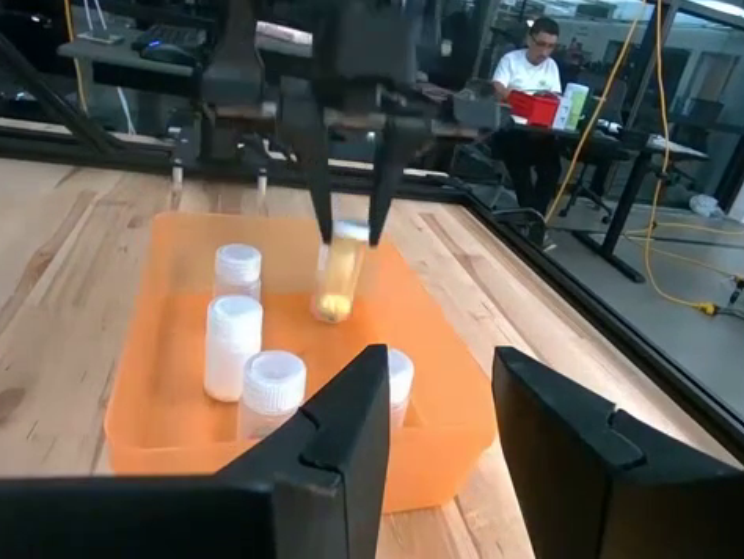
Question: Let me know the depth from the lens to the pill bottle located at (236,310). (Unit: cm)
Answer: about 30 centimeters

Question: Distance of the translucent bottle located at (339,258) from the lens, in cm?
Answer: about 35 centimeters

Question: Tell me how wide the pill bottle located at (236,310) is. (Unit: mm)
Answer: about 31 millimeters

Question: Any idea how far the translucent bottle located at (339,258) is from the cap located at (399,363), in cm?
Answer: about 10 centimeters

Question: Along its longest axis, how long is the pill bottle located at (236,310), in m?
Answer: about 0.07 meters

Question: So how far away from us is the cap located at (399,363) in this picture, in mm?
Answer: about 284 millimeters

